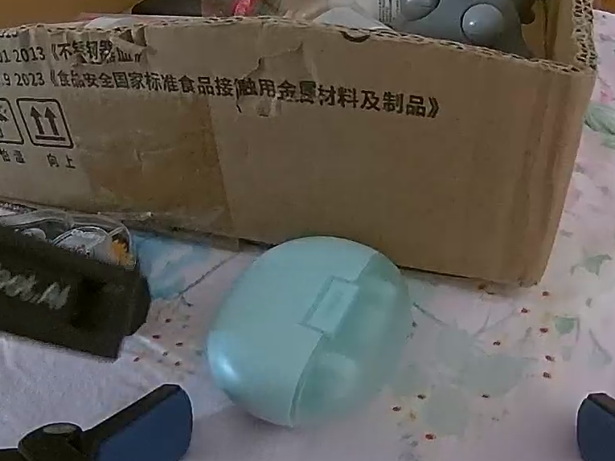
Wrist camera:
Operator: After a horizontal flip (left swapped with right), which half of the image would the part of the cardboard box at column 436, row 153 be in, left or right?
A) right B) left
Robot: B) left
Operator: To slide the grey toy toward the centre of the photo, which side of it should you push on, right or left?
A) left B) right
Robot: B) right
